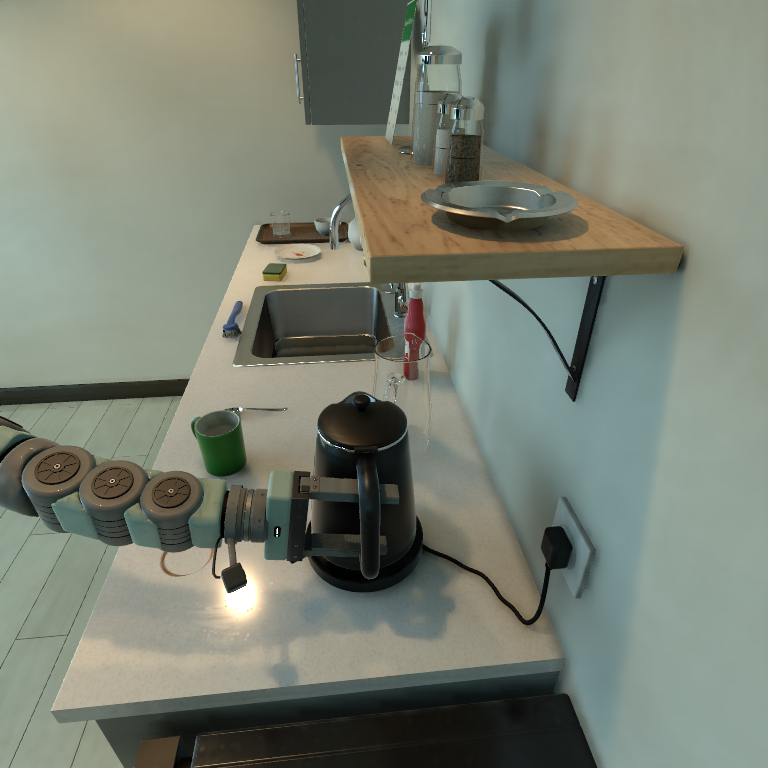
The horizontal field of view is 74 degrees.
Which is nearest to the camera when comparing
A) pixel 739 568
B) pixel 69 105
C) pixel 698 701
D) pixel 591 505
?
pixel 739 568

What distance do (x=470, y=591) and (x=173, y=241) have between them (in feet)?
7.199

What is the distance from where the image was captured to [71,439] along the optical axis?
2.466 meters

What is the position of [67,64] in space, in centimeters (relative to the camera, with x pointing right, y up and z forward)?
(-122.5, 123.7, 197.2)

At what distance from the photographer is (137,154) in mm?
2160

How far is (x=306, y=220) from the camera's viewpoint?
93.52 inches

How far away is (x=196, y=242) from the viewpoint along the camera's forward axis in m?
2.378

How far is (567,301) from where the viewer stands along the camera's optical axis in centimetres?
59.1

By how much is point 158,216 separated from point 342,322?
1.164 meters

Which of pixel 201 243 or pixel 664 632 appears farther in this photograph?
pixel 201 243

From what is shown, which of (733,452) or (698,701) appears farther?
(698,701)

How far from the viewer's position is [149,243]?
7.738ft

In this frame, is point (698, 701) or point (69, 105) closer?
point (698, 701)

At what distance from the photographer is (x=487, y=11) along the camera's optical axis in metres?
0.819

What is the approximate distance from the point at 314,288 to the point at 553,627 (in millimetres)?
1283

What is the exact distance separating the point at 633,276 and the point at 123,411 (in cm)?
272.9

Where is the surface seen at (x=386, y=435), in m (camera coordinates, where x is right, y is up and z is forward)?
(0.003, -0.064, 0.636)

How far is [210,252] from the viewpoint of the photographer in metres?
2.409

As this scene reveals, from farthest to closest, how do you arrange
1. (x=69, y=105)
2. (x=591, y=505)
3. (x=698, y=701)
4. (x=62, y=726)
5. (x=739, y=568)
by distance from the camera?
1. (x=69, y=105)
2. (x=62, y=726)
3. (x=591, y=505)
4. (x=698, y=701)
5. (x=739, y=568)

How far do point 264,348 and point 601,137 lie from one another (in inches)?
46.51

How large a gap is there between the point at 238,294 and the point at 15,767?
1.411m

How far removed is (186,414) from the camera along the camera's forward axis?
1.088 metres

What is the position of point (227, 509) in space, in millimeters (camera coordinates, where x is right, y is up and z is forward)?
(-180, -144, 586)
